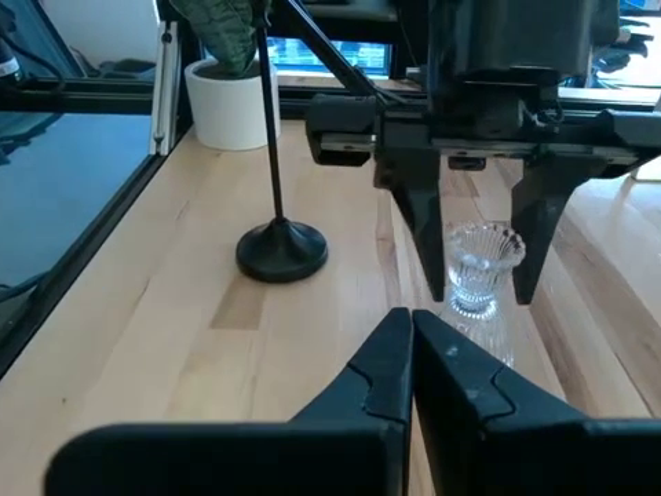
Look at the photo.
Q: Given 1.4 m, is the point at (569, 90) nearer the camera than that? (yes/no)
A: Yes
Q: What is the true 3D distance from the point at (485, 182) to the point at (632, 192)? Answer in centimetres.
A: 15.2 cm
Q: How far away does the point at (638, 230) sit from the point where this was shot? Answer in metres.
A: 0.373 m
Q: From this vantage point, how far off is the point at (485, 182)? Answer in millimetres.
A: 444 mm
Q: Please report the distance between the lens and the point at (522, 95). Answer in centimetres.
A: 20.0 cm
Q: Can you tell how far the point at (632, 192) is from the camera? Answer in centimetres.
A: 42.7 cm
